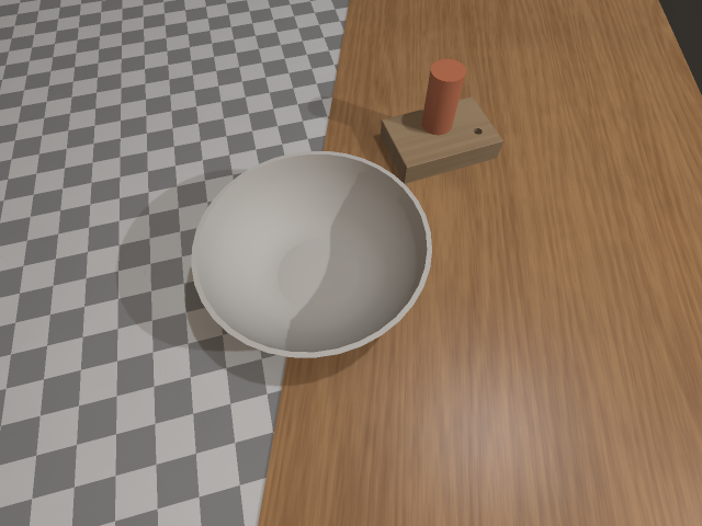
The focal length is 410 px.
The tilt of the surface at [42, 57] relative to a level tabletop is 0 degrees.
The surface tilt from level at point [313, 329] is 34 degrees.
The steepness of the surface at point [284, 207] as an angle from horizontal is 47 degrees.
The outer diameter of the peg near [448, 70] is 0.025m.
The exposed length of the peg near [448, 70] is 0.049m.
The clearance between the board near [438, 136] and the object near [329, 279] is 0.041m.
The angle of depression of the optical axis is 61 degrees.
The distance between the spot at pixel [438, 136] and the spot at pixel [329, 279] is 0.146m.
